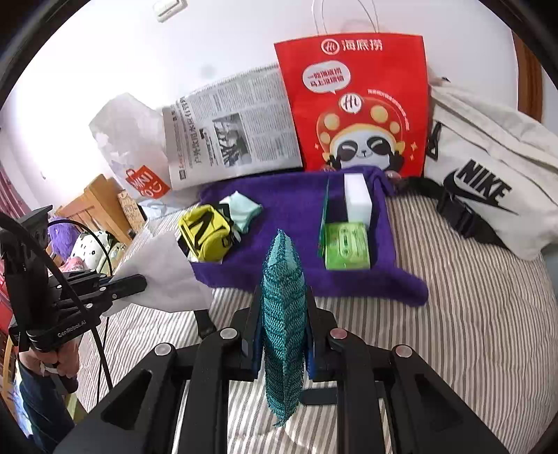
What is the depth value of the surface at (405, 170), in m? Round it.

0.32 m.

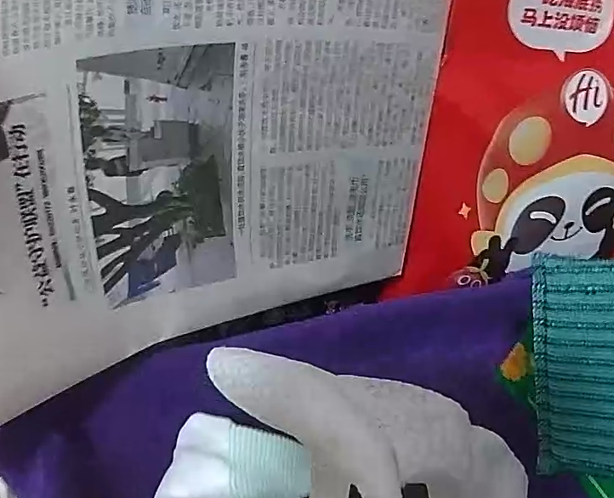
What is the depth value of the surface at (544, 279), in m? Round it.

0.19 m.

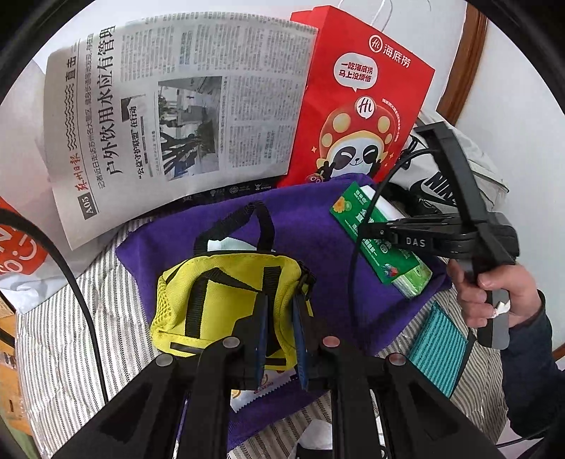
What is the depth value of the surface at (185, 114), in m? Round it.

0.16 m.

